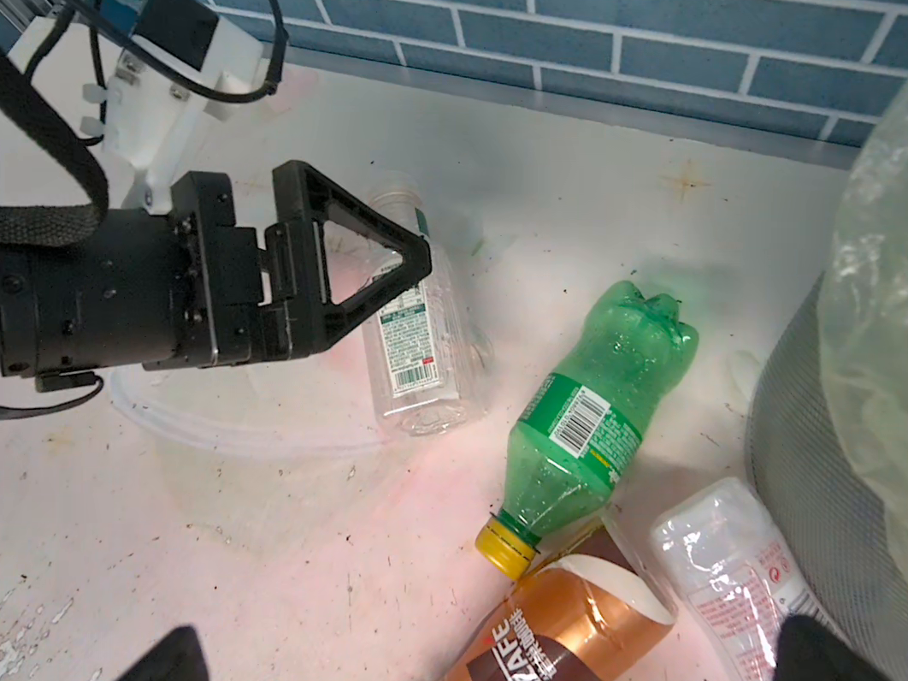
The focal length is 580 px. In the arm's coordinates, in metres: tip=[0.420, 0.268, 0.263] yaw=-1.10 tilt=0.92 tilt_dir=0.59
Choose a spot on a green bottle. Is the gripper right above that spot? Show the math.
Green bottle: pixel (574, 437)
Going straight down, the gripper lands at: (547, 629)
Gap right in the picture ≈ 0.019 m
Gap up in the picture ≈ 0.081 m
Picture right, in the arm's axes = (cos(yaw), sin(yaw)) = (cos(-1.10), sin(-1.10)) = (0.454, -0.891)
Picture up, in the arm's axes = (-sin(yaw), cos(yaw)) = (0.891, 0.454)
Move = gap right * picture right + gap up * picture up = 0.019 * (0.454, -0.891) + 0.081 * (0.891, 0.454) = (0.081, 0.020) m
Goal = tip + move = (0.420, 0.268) + (0.081, 0.020) = (0.501, 0.288) m
Length of the move = sqrt(0.081^2 + 0.020^2) = 0.083 m
Lined up (within 0.02 m)? 0.083 >= 0.02, so no
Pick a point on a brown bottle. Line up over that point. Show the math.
Brown bottle: pixel (580, 619)
Going straight down, the gripper lands at: (547, 629)
Gap right in the picture ≈ 0.016 m
Gap up in the picture ≈ 0.004 m
Picture right, in the arm's axes = (cos(yaw), sin(yaw)) = (cos(-1.10), sin(-1.10)) = (0.454, -0.891)
Picture up, in the arm's axes = (-sin(yaw), cos(yaw)) = (0.891, 0.454)
Move = gap right * picture right + gap up * picture up = 0.016 * (0.454, -0.891) + 0.004 * (0.891, 0.454) = (0.011, -0.012) m
Goal = tip + move = (0.420, 0.268) + (0.011, -0.012) = (0.431, 0.256) m
Length of the move = sqrt(0.011^2 + (-0.012)^2) = 0.016 m
Lined up already (within 0.02 m)? 0.016 < 0.02, so yes
